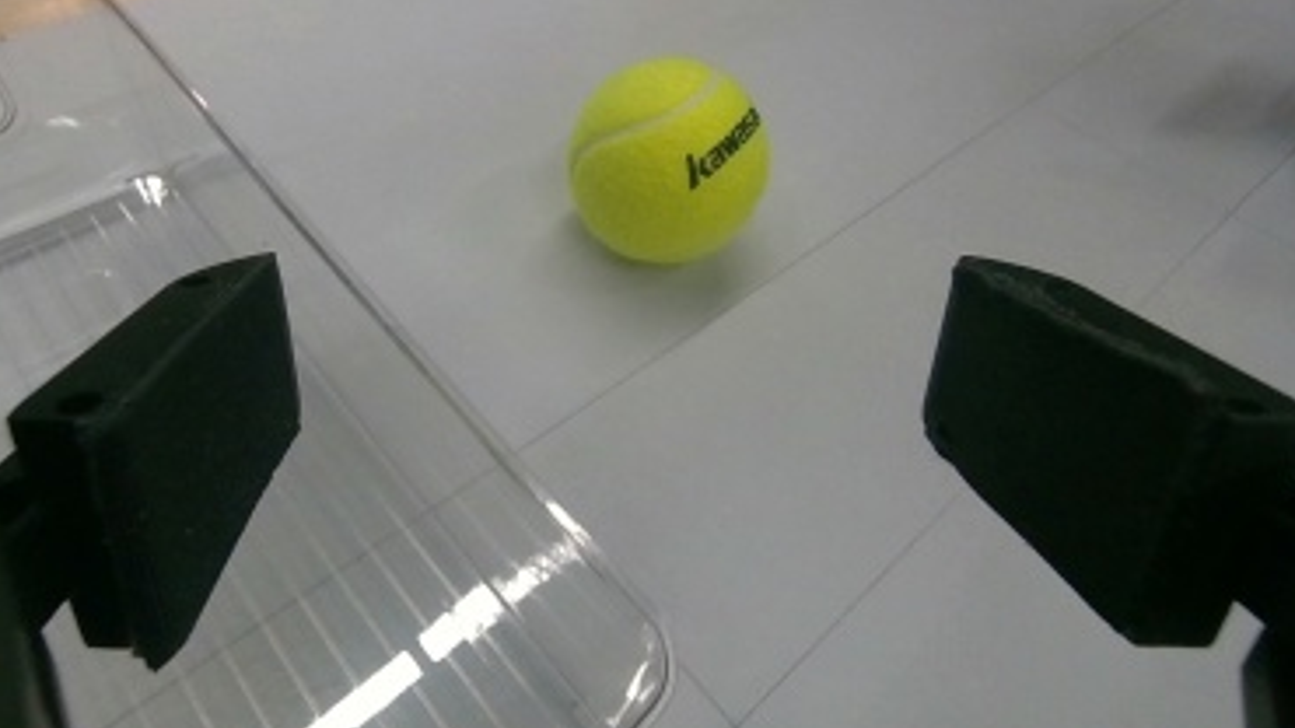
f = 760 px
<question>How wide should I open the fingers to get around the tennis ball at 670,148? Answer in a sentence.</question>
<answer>Edge to edge, the tennis ball at 670,148 spans 61 millimeters.</answer>
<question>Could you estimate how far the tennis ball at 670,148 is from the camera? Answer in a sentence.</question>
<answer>Relative to the camera, the tennis ball at 670,148 sits at a depth of 225 millimeters.</answer>
